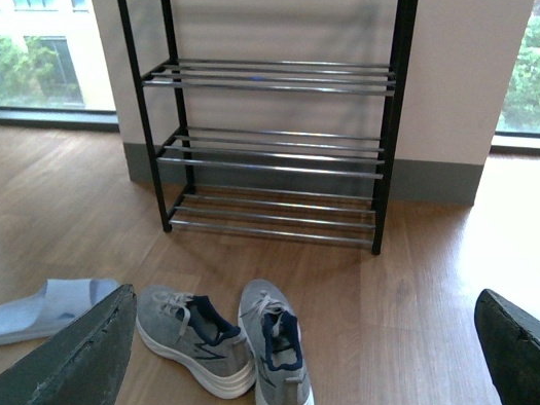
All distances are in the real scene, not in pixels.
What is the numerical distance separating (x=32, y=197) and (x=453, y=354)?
3.607 feet

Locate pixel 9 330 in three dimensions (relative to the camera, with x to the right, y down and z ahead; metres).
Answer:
(-0.462, 0.228, 0.722)

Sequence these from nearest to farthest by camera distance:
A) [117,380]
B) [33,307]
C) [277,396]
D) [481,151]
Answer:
[117,380] → [277,396] → [33,307] → [481,151]

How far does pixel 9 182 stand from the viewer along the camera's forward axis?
3.951 ft

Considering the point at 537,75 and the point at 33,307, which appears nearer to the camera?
the point at 33,307

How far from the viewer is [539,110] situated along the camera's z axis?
1.30 meters

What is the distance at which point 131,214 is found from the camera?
105.9cm

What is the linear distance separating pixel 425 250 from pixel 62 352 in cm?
93.6

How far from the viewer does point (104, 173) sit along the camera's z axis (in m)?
1.25

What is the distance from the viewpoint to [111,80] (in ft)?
3.38

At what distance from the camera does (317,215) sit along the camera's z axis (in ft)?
3.45

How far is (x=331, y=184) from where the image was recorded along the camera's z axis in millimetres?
1096

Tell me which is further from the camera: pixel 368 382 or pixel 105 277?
pixel 105 277

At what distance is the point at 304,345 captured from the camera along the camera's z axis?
708 mm

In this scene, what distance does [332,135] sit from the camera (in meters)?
1.00

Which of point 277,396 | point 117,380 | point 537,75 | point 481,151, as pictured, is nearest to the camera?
point 117,380

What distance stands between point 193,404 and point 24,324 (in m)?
0.35

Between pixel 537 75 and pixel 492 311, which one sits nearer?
pixel 492 311

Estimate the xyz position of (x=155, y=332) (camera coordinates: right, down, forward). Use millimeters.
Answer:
(-192, 219, 686)

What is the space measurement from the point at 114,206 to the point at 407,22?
2.741ft

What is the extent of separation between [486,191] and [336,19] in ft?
2.19

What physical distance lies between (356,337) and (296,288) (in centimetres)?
15.7

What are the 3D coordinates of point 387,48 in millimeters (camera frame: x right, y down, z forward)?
(240, -315, 837)
